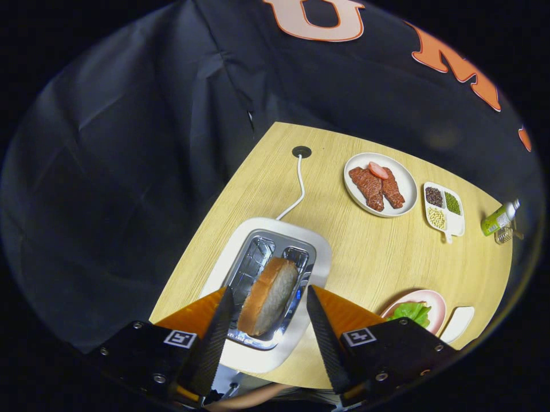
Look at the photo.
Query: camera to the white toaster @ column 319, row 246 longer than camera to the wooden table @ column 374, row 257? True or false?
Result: False
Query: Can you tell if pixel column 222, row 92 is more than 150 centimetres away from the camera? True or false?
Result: False
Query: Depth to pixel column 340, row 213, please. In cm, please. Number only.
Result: 40.1
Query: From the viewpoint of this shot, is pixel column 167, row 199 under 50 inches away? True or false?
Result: True
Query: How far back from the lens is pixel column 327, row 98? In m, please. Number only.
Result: 0.574
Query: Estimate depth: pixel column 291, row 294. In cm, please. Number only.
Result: 17.7
